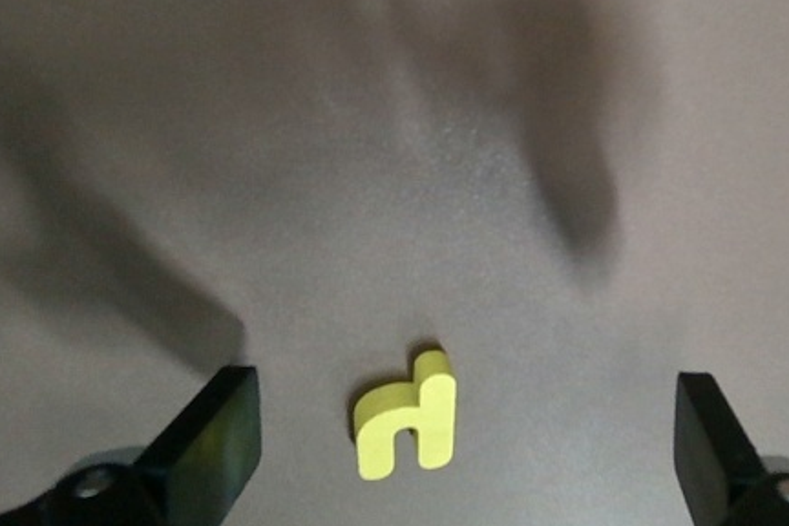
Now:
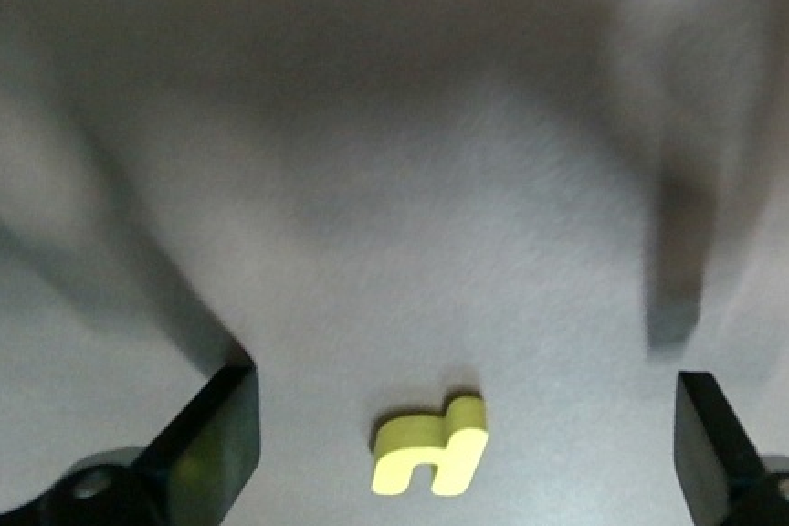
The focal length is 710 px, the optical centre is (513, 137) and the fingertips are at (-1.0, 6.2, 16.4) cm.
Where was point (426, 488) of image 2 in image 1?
[413, 462]
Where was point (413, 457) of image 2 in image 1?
[391, 422]
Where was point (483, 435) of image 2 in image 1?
[452, 383]
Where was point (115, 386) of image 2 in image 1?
[108, 380]
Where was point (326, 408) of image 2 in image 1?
[298, 387]
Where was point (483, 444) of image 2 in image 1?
[455, 396]
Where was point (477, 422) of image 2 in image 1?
[443, 371]
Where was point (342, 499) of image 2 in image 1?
[331, 487]
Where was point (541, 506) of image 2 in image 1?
[537, 477]
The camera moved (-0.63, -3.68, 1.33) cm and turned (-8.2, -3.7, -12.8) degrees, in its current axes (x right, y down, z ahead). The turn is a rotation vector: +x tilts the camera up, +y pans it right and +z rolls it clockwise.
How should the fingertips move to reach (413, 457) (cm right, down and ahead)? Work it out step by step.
Same point in image 1: (391, 422)
Lens distortion: small
Corrected for the turn = (391, 422) rotated by (8.2, 3.7, 12.8) degrees = (396, 281)
Disparity in y = 281 - 457 = -176 px
Pixels from centre = 281 - 137 = 144 px
Depth = (focal length × move down - pixels from centre × move ahead) / disparity = (710 × (-3.68) - 144 × 1.33) / (-176) = (-2612.8 - 191.52) / (-176) = -2804.32 / (-176) = 15.9 cm
Right of the camera = (x - centre x) × depth / focal length = (413 - 513) × 15.9 / 710 = -2.2 cm
Down from the camera = (y - centre y) × depth / focal length = (457 - 137) × 15.9 / 710 = 7.2 cm
From the fingertips = (right, down, depth) - fingertips = (-2.2, 7.2, 15.9) - (-1.0, 6.2, 16.4) = (-1.2, 1.0, -0.5) cm
Between the fingers? yes
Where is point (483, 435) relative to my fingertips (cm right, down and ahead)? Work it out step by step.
Same point in image 1: (452, 383)
Lens distortion: small
Corrected for the turn = (452, 383) rotated by (8.2, 3.7, 12.8) degrees = (459, 260)
Disparity in y = 260 - 435 = -175 px
Pixels from centre = 260 - 137 = 123 px
Depth = (focal length × move down - pixels from centre × move ahead) / disparity = (710 × (-3.68) - 123 × 1.33) / (-175) = (-2612.8 - 163.59) / (-175) = -2776.39 / (-175) = 15.9 cm
Right of the camera = (x - centre x) × depth / focal length = (483 - 513) × 15.9 / 710 = -0.7 cm
Down from the camera = (y - centre y) × depth / focal length = (435 - 137) × 15.9 / 710 = 6.7 cm
From the fingertips = (right, down, depth) - fingertips = (-0.7, 6.7, 15.9) - (-1.0, 6.2, 16.4) = (0.3, 0.5, -0.5) cm
Between the fingers? yes
